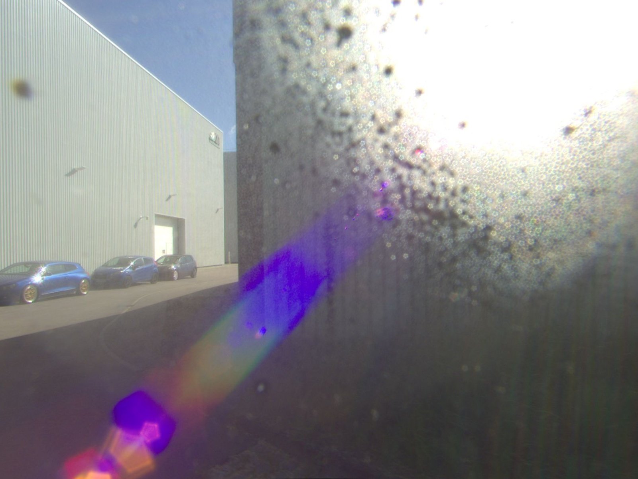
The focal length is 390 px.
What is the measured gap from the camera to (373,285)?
5.14 metres

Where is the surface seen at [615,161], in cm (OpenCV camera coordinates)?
(362, -92, 480)

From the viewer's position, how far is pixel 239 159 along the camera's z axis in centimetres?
537

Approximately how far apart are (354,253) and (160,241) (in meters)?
29.6

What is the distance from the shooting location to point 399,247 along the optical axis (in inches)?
202

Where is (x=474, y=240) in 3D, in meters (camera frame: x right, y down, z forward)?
(1.99, 0.01, 5.01)

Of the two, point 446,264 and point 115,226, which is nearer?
point 446,264

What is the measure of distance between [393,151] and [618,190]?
277 cm

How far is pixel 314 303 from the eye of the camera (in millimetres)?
4886

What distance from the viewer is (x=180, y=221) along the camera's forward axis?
1369 inches

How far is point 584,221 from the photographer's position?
4.85m

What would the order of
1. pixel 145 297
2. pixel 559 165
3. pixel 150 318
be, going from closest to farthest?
pixel 559 165, pixel 150 318, pixel 145 297

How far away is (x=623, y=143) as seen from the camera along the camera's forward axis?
4.79 meters

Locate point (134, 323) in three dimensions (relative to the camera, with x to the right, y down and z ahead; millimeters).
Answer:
(-4278, 1868, 9068)

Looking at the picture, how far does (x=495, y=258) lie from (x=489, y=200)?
721 mm

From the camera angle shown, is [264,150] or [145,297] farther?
[145,297]

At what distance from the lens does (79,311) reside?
11162 mm

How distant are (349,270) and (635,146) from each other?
3.77m

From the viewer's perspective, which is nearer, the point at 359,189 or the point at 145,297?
the point at 359,189

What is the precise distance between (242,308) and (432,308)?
249cm

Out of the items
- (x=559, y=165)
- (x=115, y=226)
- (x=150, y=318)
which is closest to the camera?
(x=559, y=165)

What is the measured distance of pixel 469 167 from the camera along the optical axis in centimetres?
503

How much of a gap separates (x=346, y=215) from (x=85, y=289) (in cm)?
1443
